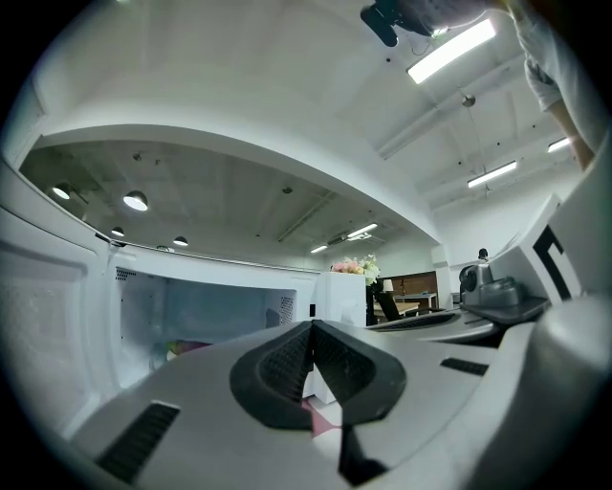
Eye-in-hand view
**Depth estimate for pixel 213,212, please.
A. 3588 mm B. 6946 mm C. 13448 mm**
A

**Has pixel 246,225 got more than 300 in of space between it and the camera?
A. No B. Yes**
A

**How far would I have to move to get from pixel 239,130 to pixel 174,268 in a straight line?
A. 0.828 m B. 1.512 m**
B

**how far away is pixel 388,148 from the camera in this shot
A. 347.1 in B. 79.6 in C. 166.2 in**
B

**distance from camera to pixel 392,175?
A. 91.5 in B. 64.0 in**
A

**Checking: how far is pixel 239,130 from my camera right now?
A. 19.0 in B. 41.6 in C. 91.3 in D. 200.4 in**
B

